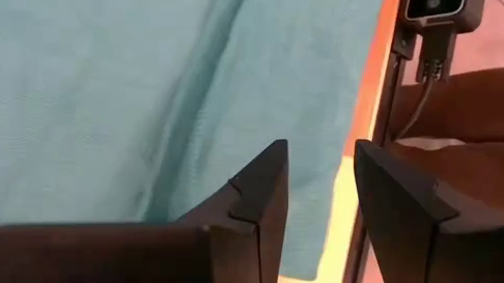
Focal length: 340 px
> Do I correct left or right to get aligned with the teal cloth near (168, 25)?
Left.
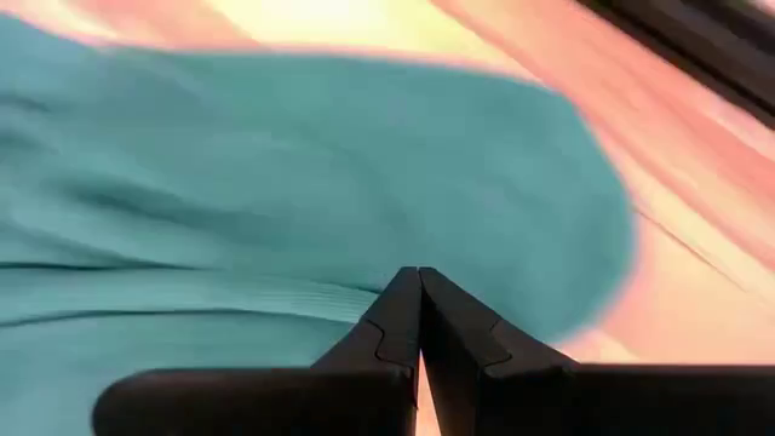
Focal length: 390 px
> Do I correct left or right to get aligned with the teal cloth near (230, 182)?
Left.
